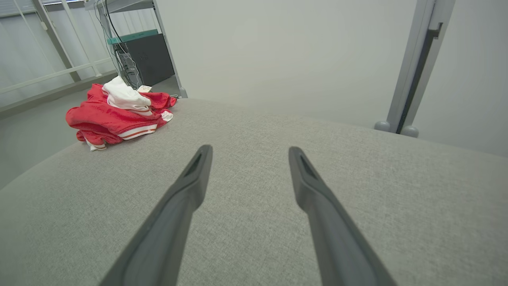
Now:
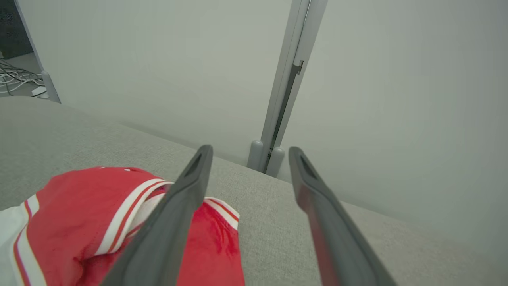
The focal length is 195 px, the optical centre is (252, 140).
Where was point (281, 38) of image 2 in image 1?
[414, 5]
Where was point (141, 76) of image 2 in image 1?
[262, 76]
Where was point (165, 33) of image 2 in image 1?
[287, 31]
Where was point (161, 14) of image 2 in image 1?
[284, 15]
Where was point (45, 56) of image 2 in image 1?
[184, 75]
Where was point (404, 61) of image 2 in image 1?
out of view
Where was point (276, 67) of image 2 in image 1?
[407, 37]
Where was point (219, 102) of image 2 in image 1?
[338, 86]
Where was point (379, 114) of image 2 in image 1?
out of view
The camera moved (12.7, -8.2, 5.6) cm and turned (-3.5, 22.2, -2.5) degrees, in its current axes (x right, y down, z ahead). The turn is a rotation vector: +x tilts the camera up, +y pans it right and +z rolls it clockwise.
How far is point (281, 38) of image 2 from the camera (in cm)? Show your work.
In image 1: (414, 5)
Lens distortion: too large to triangulate
Depth by eye ≈ 44.0 cm
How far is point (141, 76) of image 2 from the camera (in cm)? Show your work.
In image 1: (262, 76)
Lens distortion: small
With the camera's turn undone = (262, 76) rotated by (3.5, -22.2, 2.5) degrees = (187, 57)
Disparity in x = 187 - 141 = 46 px
Pixels from centre = 187 - 252 = -65 px
Depth = (focal length * move right - pixels from centre * move ahead) / disparity = (195 * 12.7 - (-65) * 5.6) / 46 = (2476.5 - (-364)) / 46 = 2840.5 / 46 = 61.8 cm
